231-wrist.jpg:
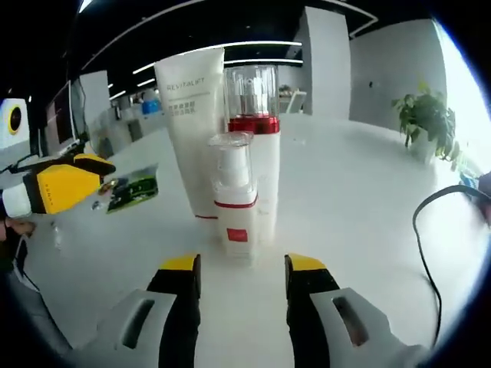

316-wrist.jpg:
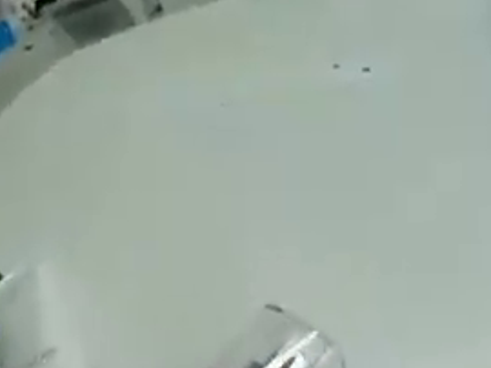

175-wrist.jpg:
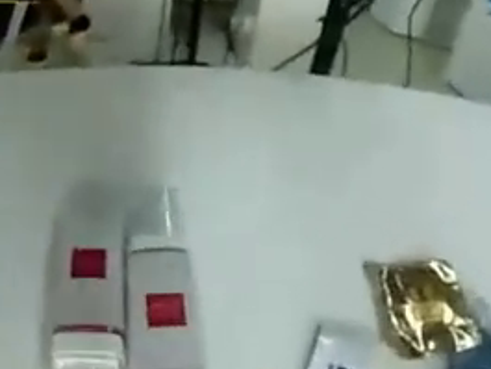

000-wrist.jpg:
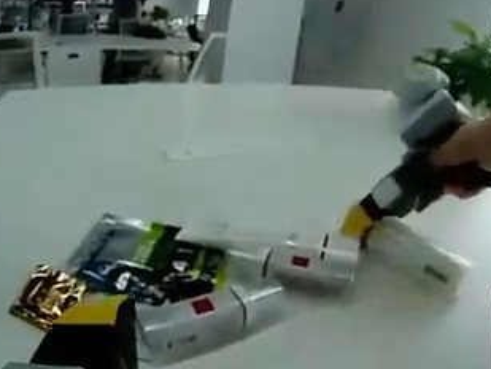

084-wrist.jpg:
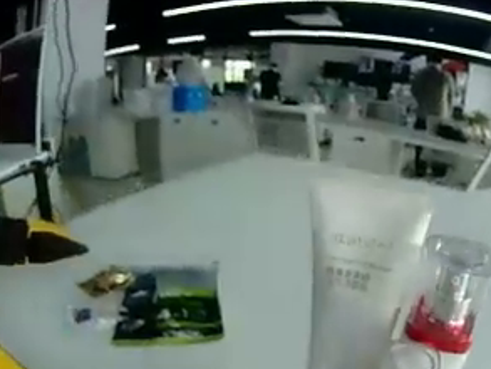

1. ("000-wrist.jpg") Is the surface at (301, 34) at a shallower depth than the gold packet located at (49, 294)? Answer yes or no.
no
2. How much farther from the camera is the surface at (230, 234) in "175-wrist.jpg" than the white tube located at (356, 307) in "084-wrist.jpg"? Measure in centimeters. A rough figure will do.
4
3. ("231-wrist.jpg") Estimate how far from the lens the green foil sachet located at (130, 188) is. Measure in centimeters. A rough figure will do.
28
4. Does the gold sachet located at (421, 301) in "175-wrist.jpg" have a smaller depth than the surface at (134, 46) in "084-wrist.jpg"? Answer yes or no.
yes
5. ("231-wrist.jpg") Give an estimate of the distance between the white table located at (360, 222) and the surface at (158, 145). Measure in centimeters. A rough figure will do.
62
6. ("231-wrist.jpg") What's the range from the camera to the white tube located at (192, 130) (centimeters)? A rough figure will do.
12
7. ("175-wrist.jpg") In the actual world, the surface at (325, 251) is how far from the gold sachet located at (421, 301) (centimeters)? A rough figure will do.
7
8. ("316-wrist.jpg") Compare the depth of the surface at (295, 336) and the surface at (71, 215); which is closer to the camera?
surface at (295, 336)
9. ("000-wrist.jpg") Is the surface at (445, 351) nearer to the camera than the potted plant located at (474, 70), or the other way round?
surface at (445, 351)
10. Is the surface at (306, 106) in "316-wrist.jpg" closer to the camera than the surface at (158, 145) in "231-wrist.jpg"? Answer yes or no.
yes
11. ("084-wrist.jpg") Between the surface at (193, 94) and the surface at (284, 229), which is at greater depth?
surface at (193, 94)
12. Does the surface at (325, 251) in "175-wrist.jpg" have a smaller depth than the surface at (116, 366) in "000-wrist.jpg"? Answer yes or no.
no
